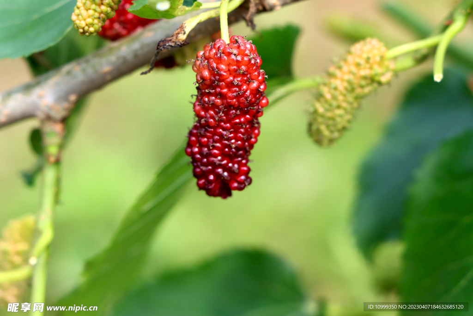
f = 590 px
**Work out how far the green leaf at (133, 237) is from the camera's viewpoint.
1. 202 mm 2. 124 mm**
2

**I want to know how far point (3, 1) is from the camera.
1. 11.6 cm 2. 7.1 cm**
1

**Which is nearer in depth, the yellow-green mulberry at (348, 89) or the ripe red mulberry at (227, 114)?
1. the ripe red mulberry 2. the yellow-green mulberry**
1

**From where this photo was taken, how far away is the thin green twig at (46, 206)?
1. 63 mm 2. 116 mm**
2

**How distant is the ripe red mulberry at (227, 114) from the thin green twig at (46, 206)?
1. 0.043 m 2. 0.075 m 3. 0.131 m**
1

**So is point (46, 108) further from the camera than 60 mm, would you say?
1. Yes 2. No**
1

